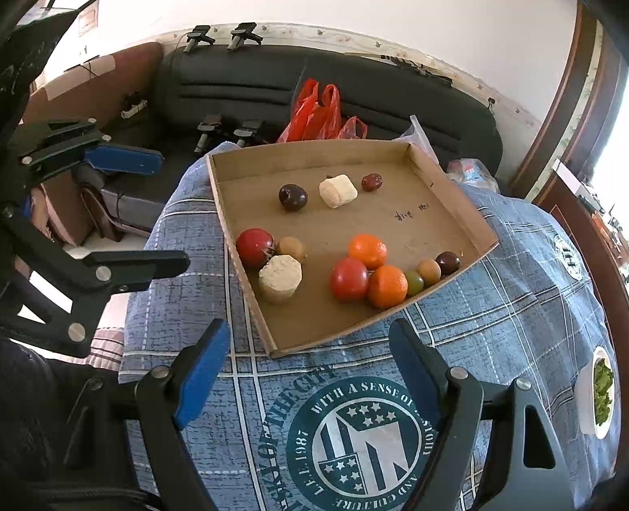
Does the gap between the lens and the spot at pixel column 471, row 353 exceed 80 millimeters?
Yes
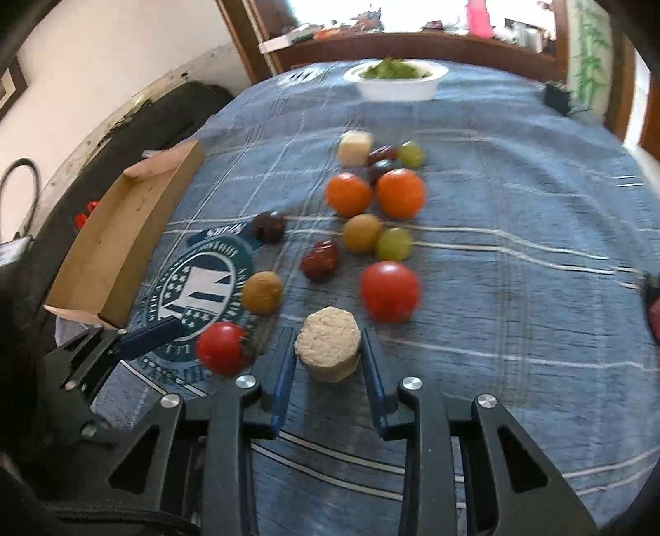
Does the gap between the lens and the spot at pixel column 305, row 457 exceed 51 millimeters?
Yes
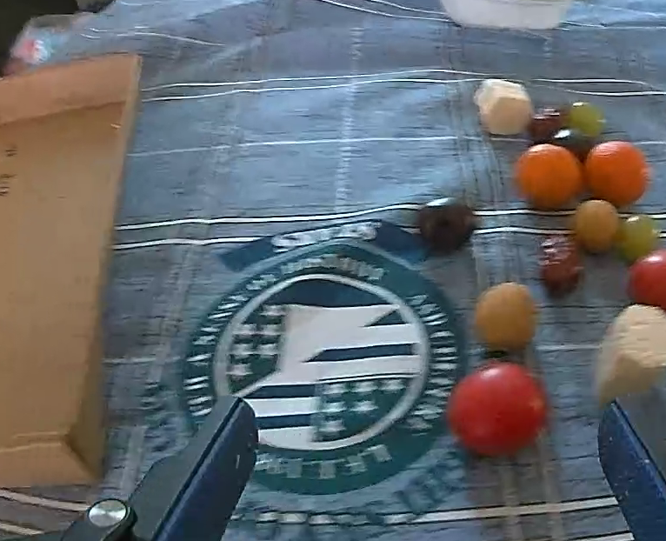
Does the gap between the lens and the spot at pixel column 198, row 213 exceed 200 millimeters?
Yes
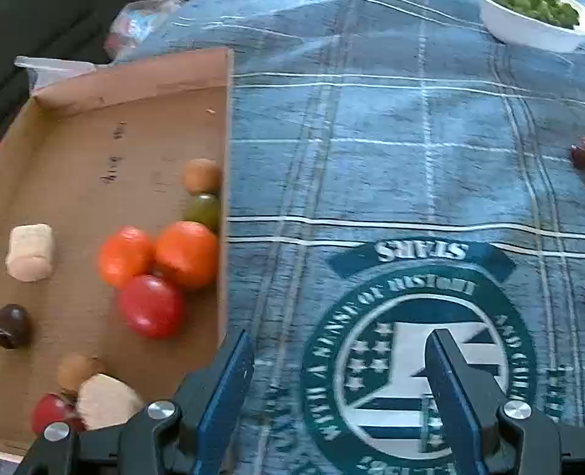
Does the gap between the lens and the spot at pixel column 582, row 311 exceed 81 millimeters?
Yes
